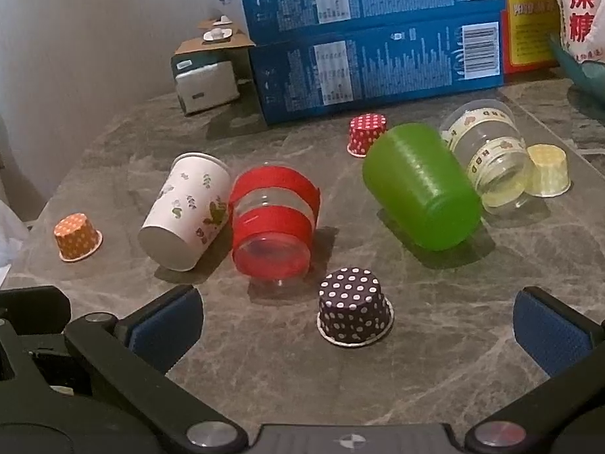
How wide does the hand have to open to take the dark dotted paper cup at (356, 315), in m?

Approx. 0.046 meters.

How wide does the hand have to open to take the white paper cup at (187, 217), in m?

Approx. 0.057 meters.

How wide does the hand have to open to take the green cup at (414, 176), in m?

Approx. 0.066 meters.

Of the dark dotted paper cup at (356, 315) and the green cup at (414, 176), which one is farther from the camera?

The green cup.

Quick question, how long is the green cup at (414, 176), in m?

Approx. 0.101 meters.

